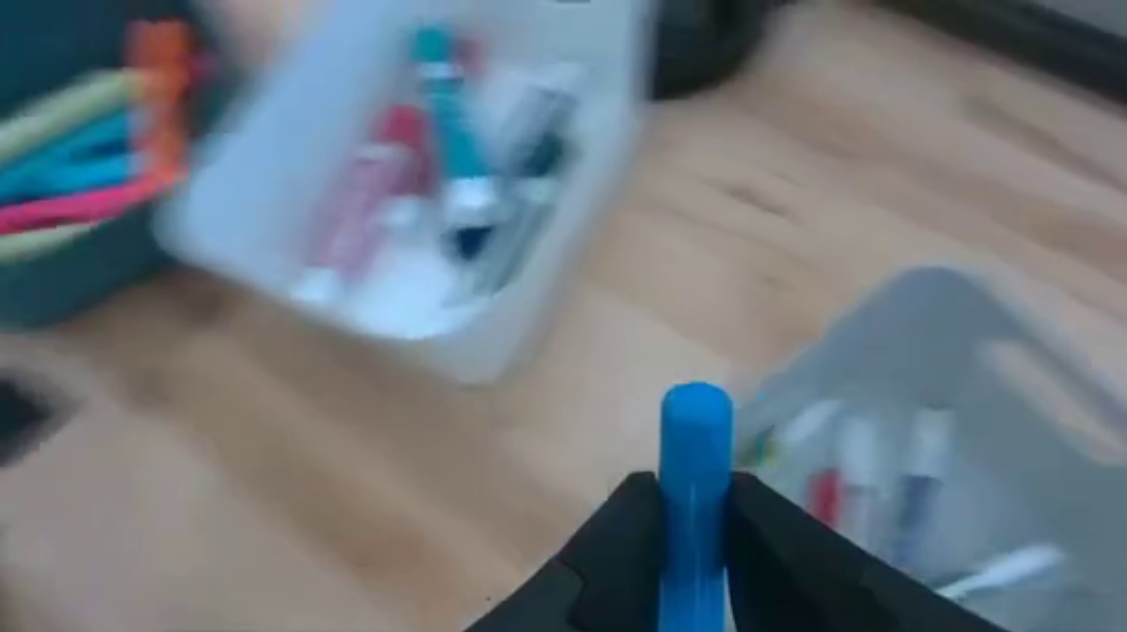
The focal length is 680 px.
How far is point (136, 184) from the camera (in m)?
0.348
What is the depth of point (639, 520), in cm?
8.6
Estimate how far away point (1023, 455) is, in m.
0.286
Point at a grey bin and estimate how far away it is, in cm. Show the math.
Location: (1000, 491)
Opposite edges: (944, 571), (1080, 369)
Size in pixels = sqrt((1080 - 944)**2 + (571 - 369)**2) = 244 px
Actual size ~ 9.6 cm
Depth = focal length * actual size / size in pixels = 680 * 9.6 / 244 = 26.8 cm
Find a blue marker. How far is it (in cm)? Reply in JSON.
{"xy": [691, 470], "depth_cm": 9.5}
